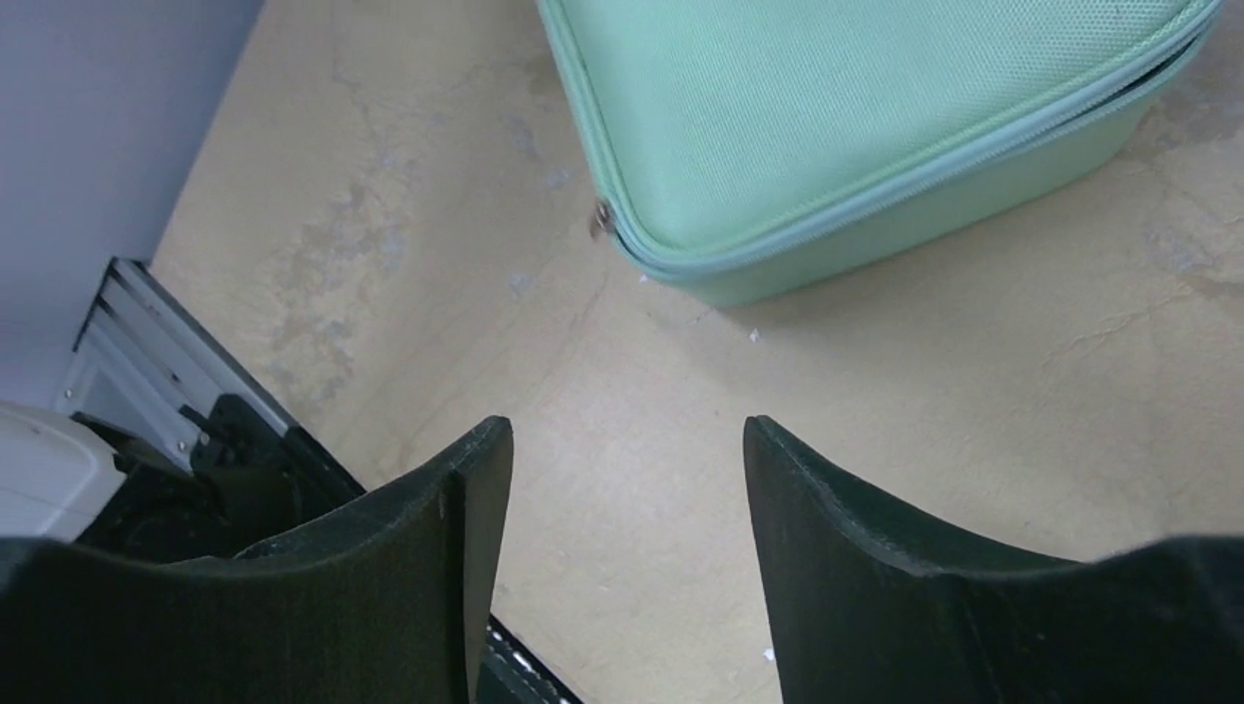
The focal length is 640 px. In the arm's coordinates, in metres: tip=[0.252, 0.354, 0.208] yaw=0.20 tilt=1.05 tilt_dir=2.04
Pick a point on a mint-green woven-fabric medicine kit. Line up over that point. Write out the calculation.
Mint-green woven-fabric medicine kit: at (810, 131)
Going straight down, the gripper lands at: (787, 424)
Gap right in the image ≈ 0.031 m
Gap up in the image ≈ 0.107 m
Image right, in the arm's axes = (cos(yaw), sin(yaw)) = (cos(0.20), sin(0.20)) = (0.980, 0.199)
Image up, in the arm's axes = (-sin(yaw), cos(yaw)) = (-0.199, 0.980)
Move = gap right × image right + gap up × image up = 0.031 × (0.980, 0.199) + 0.107 × (-0.199, 0.980) = (0.009, 0.111) m
Goal = tip + move = (0.252, 0.354) + (0.009, 0.111) = (0.261, 0.465) m
Length of the move = √(0.009² + 0.111²) = 0.111 m
Lined up before the move (within 0.02 m)? 0.111 ≥ 0.02, so no
